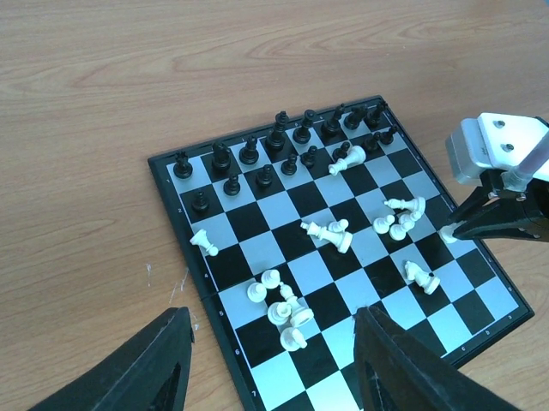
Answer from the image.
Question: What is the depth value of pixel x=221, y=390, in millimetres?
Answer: 258 millimetres

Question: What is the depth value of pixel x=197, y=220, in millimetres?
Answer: 296 millimetres

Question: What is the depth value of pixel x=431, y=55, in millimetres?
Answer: 483 millimetres

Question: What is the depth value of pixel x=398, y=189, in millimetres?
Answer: 350 millimetres

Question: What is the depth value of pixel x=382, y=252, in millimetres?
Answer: 315 millimetres

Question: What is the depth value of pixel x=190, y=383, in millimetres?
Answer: 256 millimetres

